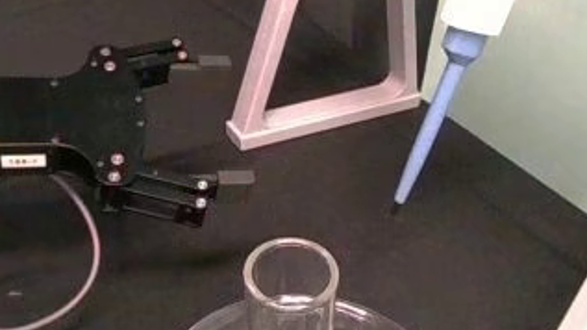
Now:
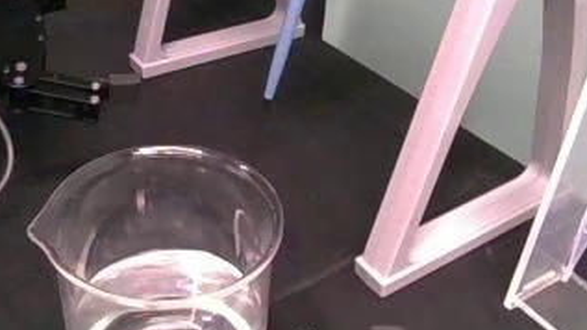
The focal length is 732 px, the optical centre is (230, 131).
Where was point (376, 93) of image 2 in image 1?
[508, 183]
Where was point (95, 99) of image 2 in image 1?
[201, 202]
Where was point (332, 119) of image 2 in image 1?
[458, 214]
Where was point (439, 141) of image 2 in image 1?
out of view
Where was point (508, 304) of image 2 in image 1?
out of view
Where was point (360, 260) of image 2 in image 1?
out of view
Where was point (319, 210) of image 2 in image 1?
out of view
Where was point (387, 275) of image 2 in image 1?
out of view
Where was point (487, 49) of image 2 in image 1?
out of view
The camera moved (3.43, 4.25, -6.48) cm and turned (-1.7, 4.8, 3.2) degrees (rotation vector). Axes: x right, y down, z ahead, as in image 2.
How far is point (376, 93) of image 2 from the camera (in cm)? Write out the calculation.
In image 1: (508, 183)
Lens distortion: small
Without the rotation = (508, 183) rotated by (1.7, -4.8, -3.2) degrees = (441, 147)
Parallax in x = 441 - 376 = 65 px
Pixels from centre = 441 - 230 = 211 px
Depth = (focal length × move right - pixels from centre × move ahead) / parallax = (732 × 3.43 - 211 × (-6.48)) / 65 = (2510.76 - (-1367.28)) / 65 = 3878.04 / 65 = 59.7 cm
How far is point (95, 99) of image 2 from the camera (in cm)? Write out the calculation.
In image 1: (201, 202)
Lens distortion: small
Without the rotation = (201, 202) rotated by (1.7, -4.8, -3.2) degrees = (143, 184)
Parallax in y = 184 - 99 = 85 px
Pixels from centre = 184 - 131 = 53 px
Depth = (focal length × move down - pixels from centre × move ahead) / parallax = (732 × 4.25 - 53 × (-6.48)) / 85 = (3111 - (-343.44)) / 85 = 3454.44 / 85 = 40.6 cm
